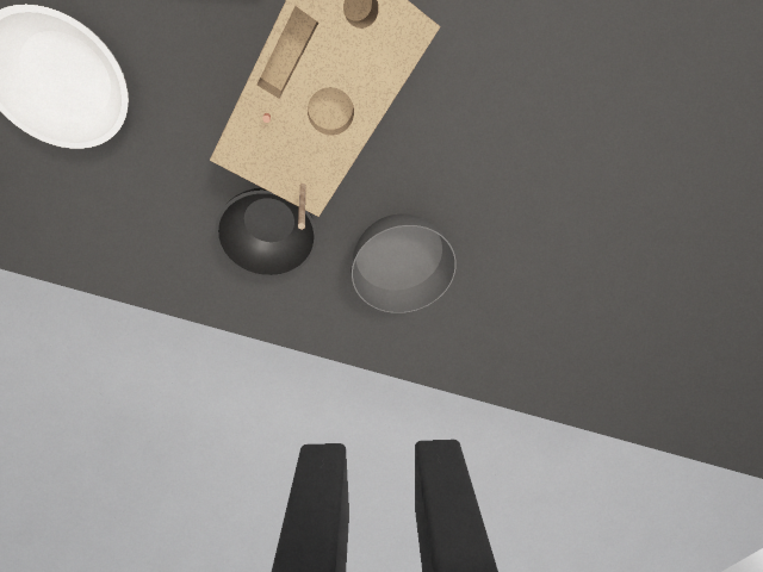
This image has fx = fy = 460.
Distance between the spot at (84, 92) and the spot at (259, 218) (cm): 16.9
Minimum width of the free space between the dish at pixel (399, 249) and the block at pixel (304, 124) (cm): 5.6
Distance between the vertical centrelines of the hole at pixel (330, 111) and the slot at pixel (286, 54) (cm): 4.9
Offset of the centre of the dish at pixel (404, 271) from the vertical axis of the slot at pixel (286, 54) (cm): 22.2
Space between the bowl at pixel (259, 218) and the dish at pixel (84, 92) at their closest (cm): 9.7
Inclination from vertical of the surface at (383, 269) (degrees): 90
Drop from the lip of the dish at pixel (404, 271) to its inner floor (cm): 3.3
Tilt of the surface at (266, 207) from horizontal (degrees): 0
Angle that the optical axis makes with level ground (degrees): 54
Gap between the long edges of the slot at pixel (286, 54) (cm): 1.8
